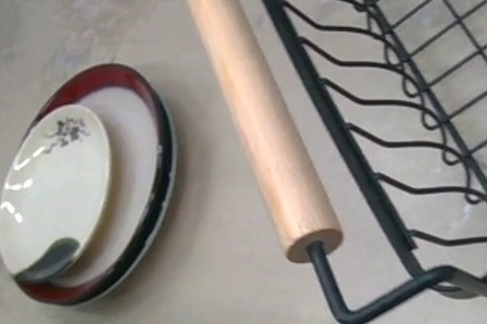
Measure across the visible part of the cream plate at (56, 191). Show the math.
Physical size: about 15.0 cm
Edge pixels: (31, 281), (79, 106)
Apparent size = sqrt((79 - 31)^2 + (281 - 106)^2) = 181 px
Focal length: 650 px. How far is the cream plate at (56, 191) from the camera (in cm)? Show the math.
Depth = focal length * physical size / apparent size = 650 * 15.0 / 181 = 53.9 cm
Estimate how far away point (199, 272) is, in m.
0.48
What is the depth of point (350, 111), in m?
0.44
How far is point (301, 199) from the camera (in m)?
0.19
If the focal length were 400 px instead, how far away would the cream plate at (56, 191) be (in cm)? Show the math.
Depth = focal length * physical size / apparent size = 400 * 15.0 / 181 = 33.1 cm
